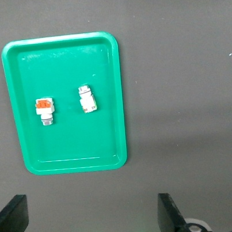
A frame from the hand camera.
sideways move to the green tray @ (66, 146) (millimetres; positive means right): -98
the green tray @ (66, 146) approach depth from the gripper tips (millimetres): 419
